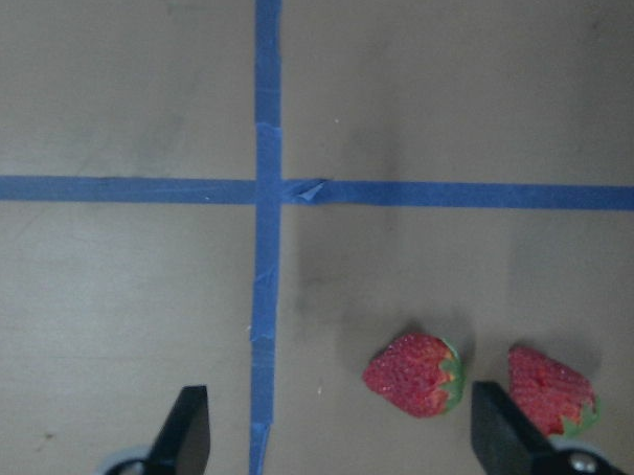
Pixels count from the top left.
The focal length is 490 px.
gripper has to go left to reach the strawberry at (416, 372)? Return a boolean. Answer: false
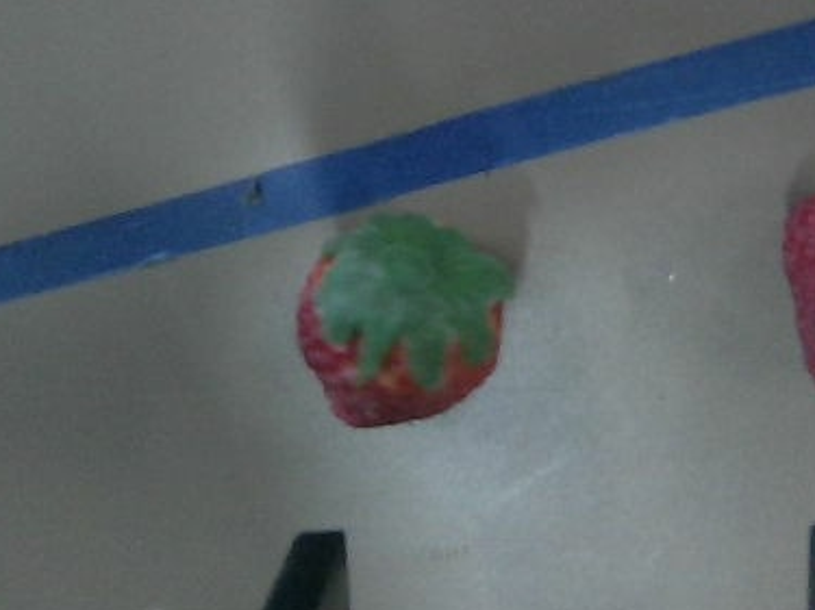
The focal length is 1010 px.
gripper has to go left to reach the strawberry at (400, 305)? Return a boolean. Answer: true
